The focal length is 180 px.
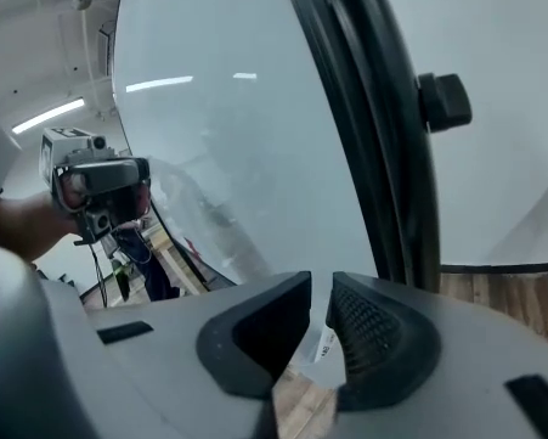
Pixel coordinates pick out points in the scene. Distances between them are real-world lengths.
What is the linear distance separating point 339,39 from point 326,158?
0.060 m

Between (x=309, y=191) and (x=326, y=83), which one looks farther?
(x=309, y=191)

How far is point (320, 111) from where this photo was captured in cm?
8.1

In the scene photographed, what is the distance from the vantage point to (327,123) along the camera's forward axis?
0.082 meters

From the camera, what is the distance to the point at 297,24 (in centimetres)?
6.1

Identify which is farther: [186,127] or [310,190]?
[186,127]

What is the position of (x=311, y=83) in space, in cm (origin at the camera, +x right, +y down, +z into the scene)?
(1.6, -6.9, 7.5)

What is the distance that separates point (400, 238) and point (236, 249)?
259 mm

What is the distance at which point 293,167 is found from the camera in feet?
0.411

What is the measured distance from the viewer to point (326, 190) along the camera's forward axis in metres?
0.107

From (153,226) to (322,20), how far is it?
1.820 metres

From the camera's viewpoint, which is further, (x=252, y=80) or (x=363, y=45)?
(x=252, y=80)

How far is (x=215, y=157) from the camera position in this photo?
0.620ft

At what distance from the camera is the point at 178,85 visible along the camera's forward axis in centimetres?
17.7

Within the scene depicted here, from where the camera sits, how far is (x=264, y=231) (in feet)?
0.640

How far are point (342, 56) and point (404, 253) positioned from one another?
0.352ft

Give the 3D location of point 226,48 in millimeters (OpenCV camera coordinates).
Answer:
(-47, -133, 111)

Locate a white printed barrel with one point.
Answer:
(321, 348)
